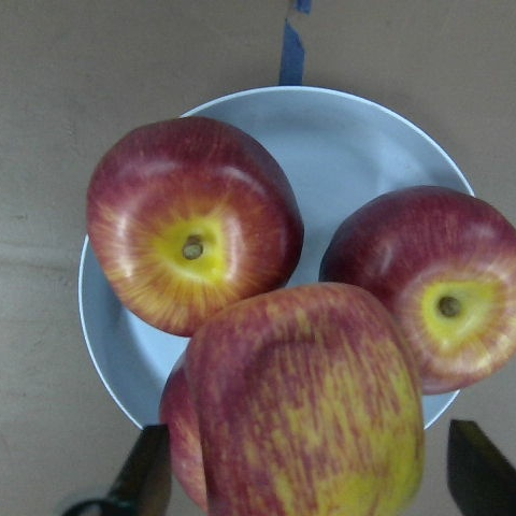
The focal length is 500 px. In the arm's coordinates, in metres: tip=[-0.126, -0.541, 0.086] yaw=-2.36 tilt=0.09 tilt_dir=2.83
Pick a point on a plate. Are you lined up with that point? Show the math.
Plate: pixel (345, 151)
Going straight down, the gripper lands at: (287, 343)
Offset right in the picture ≈ 0.025 m
Offset up in the picture ≈ 0.092 m
Picture right, in the arm's axes = (cos(yaw), sin(yaw)) = (cos(-2.36), sin(-2.36)) = (-0.710, -0.704)
Picture up, in the arm's axes = (-sin(yaw), cos(yaw)) = (0.704, -0.710)
Move = offset right · picture right + offset up · picture up = 0.025 · (-0.710, -0.704) + 0.092 · (0.704, -0.710) = (0.047, -0.083) m
New position = tip + move = (-0.126, -0.541) + (0.047, -0.083) = (-0.079, -0.624) m
Distance to move = √(0.047² + (-0.083)²) = 0.095 m
Lined up (within 0.02 m)? 0.095 ≥ 0.02, so no
